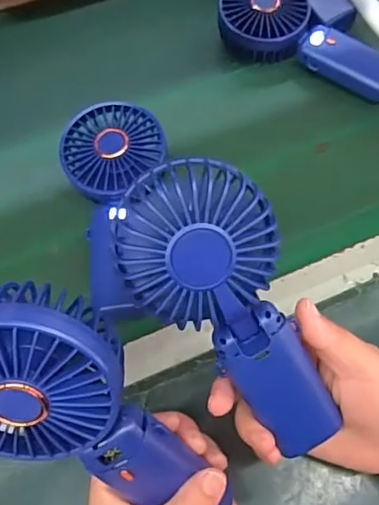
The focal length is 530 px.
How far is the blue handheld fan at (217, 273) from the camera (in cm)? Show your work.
Edge pixels: (187, 159), (286, 457)
True span: about 16.8 cm
Span in pixels = sqrt((286 - 187)^2 + (457 - 159)^2) = 314 px
Depth = focal length * true span / span in pixels = 530 * 16.8 / 314 = 28.4 cm
